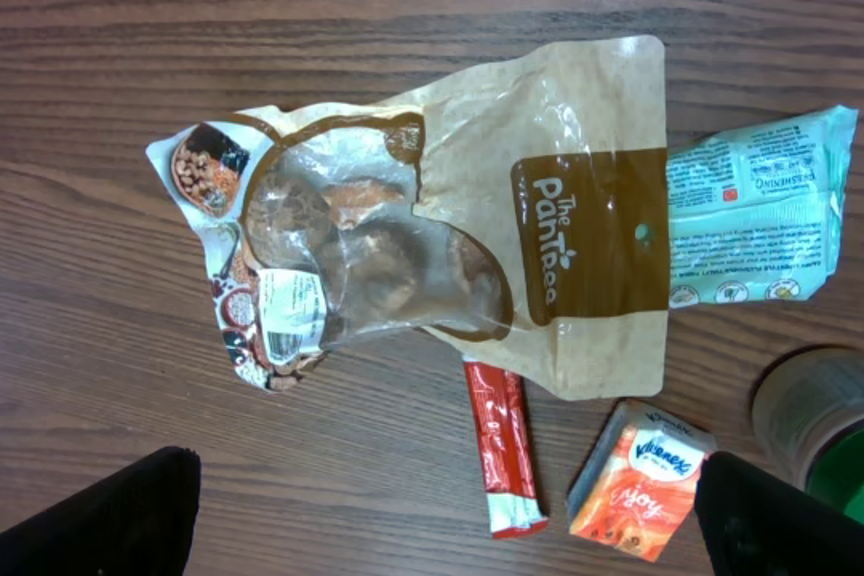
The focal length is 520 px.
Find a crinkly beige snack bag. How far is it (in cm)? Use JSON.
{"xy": [447, 210], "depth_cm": 22.8}
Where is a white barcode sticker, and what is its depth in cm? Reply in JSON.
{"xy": [290, 301], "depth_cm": 25.3}
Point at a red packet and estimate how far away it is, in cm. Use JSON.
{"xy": [517, 519], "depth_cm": 28.9}
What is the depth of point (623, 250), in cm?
21.6
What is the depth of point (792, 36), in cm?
20.8
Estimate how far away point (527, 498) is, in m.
0.28
